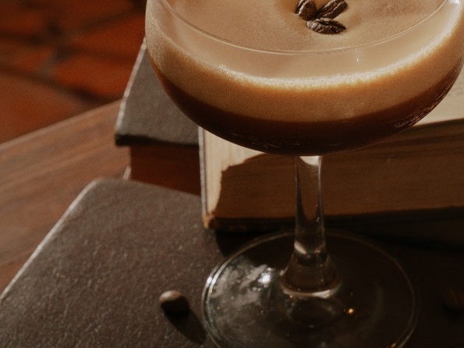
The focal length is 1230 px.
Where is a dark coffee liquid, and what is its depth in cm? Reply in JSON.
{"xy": [312, 129], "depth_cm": 35.7}
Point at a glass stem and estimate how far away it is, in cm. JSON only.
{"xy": [309, 237], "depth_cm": 43.4}
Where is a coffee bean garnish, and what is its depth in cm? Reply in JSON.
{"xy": [322, 15], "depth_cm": 36.5}
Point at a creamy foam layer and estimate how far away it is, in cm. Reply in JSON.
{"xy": [265, 17], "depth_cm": 36.4}
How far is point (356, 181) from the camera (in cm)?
44.8
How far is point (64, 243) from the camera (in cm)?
44.7
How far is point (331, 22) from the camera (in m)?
0.359
